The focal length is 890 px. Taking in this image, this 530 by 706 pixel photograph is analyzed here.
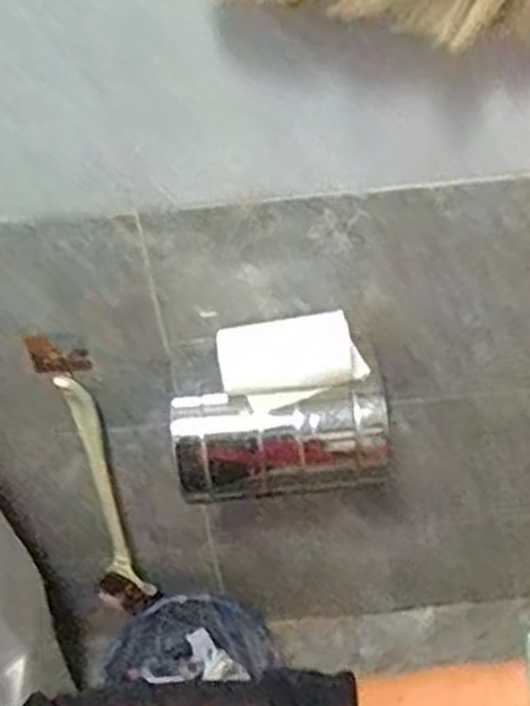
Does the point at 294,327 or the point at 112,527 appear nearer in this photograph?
the point at 294,327

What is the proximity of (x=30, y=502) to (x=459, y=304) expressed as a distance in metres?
0.525

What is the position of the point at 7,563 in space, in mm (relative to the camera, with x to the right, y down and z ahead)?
(-300, 245, 1032)

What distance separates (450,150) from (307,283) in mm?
175

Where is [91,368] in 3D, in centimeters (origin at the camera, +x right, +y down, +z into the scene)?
(-16.8, 1.5, 87.2)

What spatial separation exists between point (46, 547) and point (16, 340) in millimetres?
311

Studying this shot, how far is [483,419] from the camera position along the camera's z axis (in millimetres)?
1012

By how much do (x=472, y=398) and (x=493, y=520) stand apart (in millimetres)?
367

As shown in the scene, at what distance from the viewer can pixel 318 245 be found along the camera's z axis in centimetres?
78.4

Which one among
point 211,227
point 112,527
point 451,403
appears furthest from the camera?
point 112,527

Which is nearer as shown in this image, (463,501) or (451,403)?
(451,403)

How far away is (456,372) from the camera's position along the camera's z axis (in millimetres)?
933

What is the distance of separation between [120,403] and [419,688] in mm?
635

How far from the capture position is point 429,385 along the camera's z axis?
946mm

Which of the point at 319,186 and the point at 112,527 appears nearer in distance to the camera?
the point at 319,186

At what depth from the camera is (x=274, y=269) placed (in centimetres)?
80.7

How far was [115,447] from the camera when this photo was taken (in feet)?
3.187

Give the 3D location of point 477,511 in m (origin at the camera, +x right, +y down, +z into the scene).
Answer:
(0.289, 0.216, 1.199)

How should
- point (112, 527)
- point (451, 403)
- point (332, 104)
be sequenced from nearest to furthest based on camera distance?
point (332, 104)
point (451, 403)
point (112, 527)

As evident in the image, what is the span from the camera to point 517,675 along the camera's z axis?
326 mm

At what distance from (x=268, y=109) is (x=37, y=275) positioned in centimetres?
26.3

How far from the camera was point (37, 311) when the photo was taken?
84.3 cm

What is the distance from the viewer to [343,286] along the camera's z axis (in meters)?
0.817
